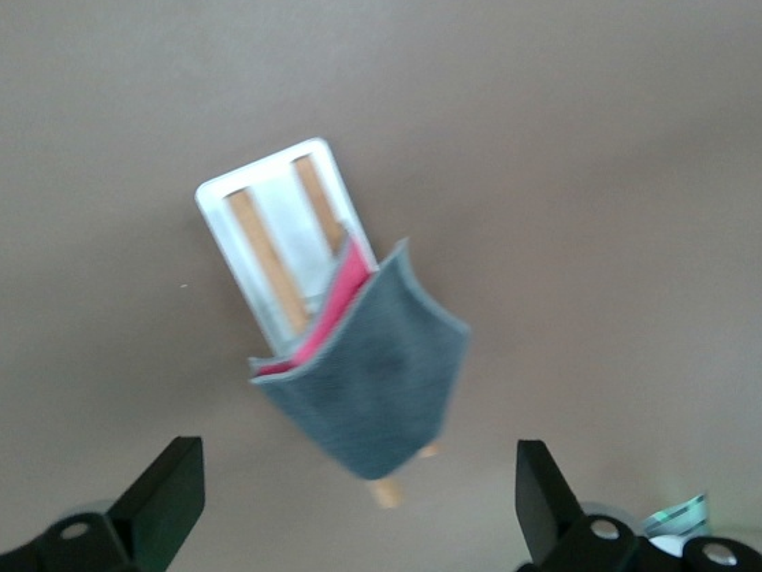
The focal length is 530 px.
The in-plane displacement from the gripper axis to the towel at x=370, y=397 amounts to 8mm to the left and 51mm down.
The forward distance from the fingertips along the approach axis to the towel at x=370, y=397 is 180mm.
